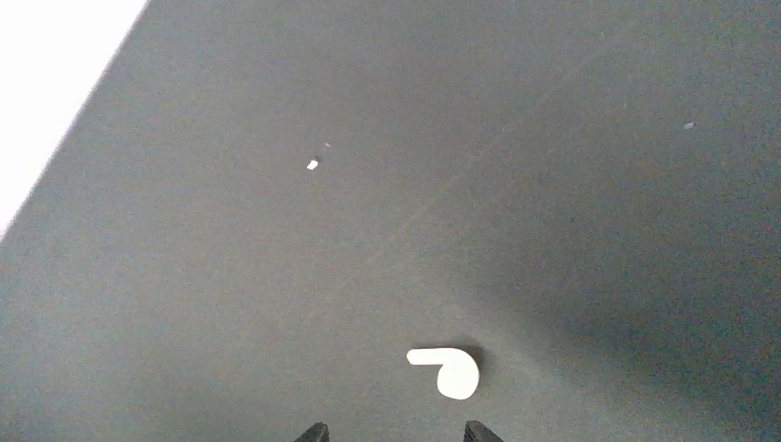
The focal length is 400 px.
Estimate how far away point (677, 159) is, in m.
0.150
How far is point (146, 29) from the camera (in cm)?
34.9
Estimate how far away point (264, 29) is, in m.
0.276
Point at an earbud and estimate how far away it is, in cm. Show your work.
Pixel: (460, 373)
Edge pixels: (429, 349), (473, 392)
Apparent size = √((473 − 429)² + (392 − 349)²) = 62 px
Actual size ≈ 2.4 cm
Distance = focal length × actual size ÷ apparent size = 400 × 2.4 ÷ 62 = 15.5 cm
